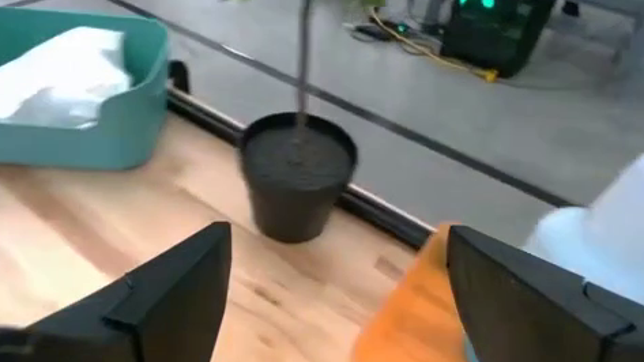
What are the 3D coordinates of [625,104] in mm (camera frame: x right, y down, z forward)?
(1791, -457, 2685)

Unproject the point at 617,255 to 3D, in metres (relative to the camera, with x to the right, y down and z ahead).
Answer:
(0.183, 0.046, 0.284)

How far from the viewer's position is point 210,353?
0.298 feet

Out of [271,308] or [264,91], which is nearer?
[271,308]

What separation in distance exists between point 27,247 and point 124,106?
170 mm

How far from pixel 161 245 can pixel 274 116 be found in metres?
0.180

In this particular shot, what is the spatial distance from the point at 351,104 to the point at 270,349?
78.63 inches

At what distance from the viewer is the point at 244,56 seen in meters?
2.512

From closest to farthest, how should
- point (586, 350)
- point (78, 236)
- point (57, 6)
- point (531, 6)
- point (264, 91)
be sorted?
point (586, 350) → point (78, 236) → point (264, 91) → point (531, 6) → point (57, 6)

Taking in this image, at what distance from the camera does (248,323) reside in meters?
0.403

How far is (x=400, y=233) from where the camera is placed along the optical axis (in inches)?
19.56

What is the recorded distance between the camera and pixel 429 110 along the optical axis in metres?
2.355

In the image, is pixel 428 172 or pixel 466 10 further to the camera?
pixel 466 10

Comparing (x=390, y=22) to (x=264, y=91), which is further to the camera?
(x=390, y=22)

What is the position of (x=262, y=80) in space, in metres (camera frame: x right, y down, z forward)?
(-0.323, -0.535, 2.337)

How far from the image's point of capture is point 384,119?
7.319 ft

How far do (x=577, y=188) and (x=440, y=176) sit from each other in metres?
0.632

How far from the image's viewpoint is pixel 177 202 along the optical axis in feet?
1.632

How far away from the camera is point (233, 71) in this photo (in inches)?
93.75

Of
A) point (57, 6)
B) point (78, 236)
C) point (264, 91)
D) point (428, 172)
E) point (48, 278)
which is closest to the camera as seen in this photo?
point (48, 278)

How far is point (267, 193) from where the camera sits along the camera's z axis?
0.415 metres

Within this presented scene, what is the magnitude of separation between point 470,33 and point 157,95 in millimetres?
2591

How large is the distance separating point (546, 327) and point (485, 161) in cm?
215.0
